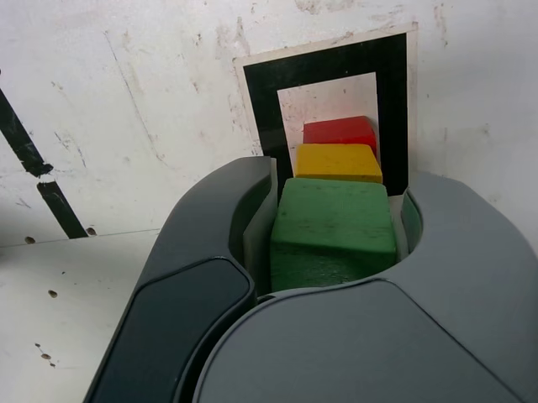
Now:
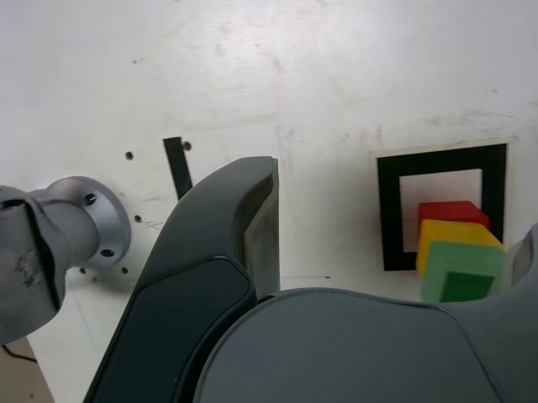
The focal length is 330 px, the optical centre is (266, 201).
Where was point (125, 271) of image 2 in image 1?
out of view
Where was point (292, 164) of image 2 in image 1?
[140, 85]
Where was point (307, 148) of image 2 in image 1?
[152, 59]
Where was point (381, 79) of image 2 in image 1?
out of view
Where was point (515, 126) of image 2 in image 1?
[415, 6]
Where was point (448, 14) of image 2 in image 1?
out of view
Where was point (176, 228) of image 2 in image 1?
on the gripper
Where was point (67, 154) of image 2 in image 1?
out of view
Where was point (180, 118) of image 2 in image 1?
out of view
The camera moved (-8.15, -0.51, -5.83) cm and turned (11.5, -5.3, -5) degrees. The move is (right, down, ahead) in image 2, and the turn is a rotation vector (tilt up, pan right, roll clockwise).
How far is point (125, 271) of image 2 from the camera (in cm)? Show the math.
In image 1: out of view, so can't triangulate
Estimated depth ≈ 37.8 cm
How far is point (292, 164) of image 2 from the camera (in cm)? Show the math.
In image 1: (140, 85)
Lens distortion: small
Without the rotation = (140, 85) rotated by (-11.5, 5.3, 5) degrees = (186, 149)
Shift in x = 186 - 292 = -106 px
Pixels from centre = 186 - 266 = -80 px
Depth = (focal length · move right - pixels from centre · move ahead) / shift = (330 · (-8.15) - (-80) · (-5.83)) / (-106) = (-2689.5 - 466.4) / (-106) = -3155.9 / (-106) = 29.8 cm
